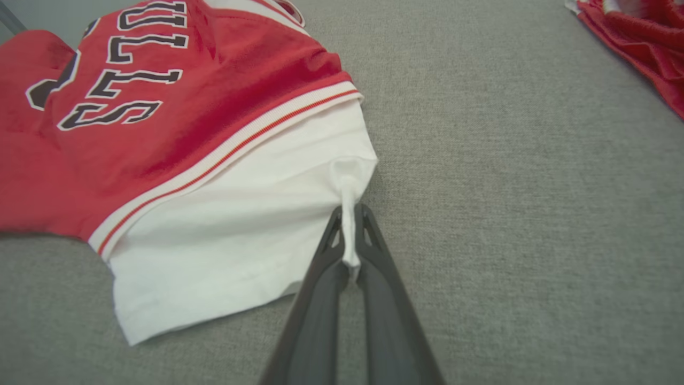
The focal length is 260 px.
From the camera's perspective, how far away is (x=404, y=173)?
0.132 metres

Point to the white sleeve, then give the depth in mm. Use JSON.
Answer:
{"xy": [240, 224], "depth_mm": 119}

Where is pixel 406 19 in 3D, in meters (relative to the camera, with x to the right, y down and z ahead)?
(0.055, -0.149, 0.224)

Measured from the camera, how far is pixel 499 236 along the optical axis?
11.0cm

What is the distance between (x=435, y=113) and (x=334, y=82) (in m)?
0.062

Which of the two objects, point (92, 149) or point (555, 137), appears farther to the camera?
point (92, 149)

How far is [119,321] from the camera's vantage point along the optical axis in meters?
0.112

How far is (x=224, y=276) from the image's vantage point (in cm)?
11.7

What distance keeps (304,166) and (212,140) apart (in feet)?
0.200

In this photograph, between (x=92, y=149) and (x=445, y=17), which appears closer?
(x=92, y=149)

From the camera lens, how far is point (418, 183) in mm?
128

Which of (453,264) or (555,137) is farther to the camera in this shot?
(555,137)

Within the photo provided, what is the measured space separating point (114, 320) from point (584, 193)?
0.224m

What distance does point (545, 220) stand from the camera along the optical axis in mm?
110

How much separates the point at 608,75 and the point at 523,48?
0.052 meters

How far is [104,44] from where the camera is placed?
19.5 cm

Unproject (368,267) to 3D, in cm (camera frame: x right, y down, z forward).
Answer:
(0.7, 2.1, 7.5)

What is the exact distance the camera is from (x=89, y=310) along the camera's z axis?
0.409 feet
